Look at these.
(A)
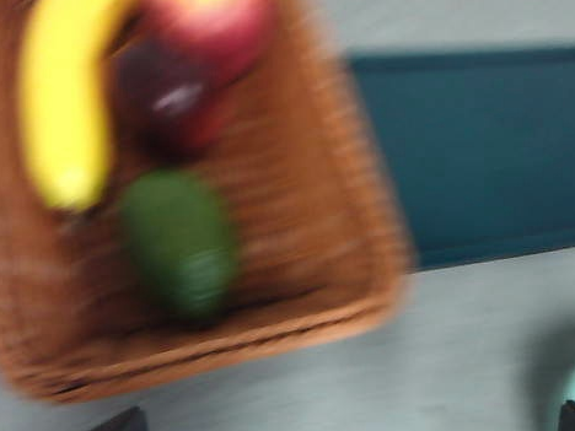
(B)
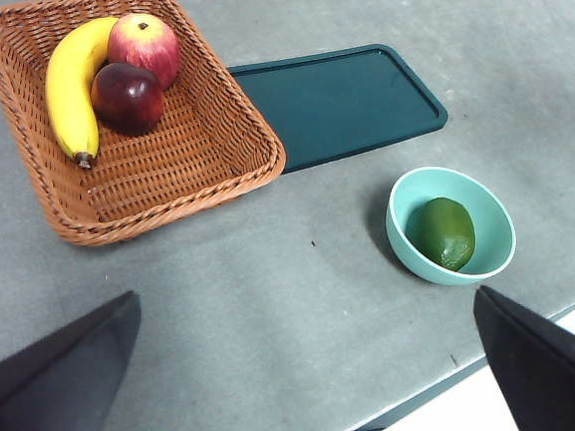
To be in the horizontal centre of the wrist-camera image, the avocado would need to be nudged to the left.
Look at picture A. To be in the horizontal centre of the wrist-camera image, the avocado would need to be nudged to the right.
